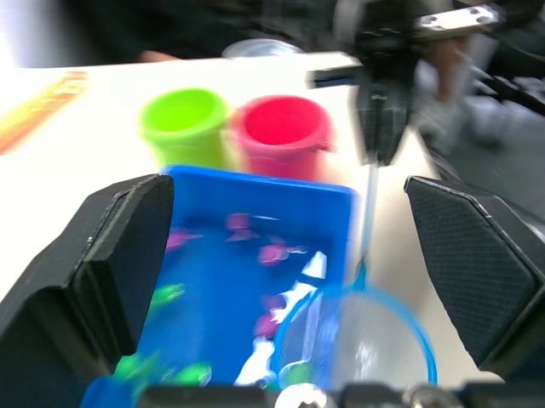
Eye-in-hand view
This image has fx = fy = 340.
**For my depth test, please say which of pixel (206, 365) and pixel (243, 140) is the farther object. Reply in plain English.**
Seen from the camera, of pixel (206, 365) and pixel (243, 140) the further one is pixel (243, 140).

**How much farther from the viewer is pixel (182, 367) than pixel (81, 224)? Reply in plain English.**
Along the viewing axis, pixel (182, 367) lies beyond pixel (81, 224) by 187 mm.

**distance from camera to pixel (89, 23)? Reply in plain English.**
The camera sees pixel (89, 23) at a depth of 828 mm.

**Is pixel (451, 210) more in the foreground than pixel (66, 32)?**
Yes

